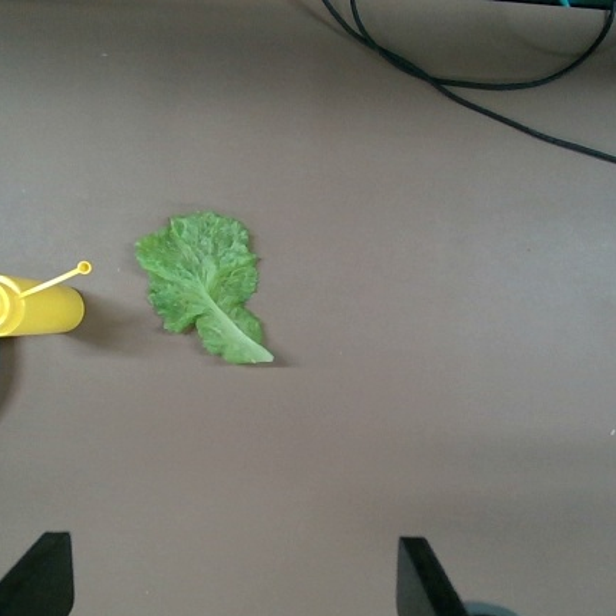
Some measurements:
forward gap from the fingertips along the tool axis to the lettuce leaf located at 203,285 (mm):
389
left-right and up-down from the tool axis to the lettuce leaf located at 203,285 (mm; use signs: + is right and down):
-57, -75
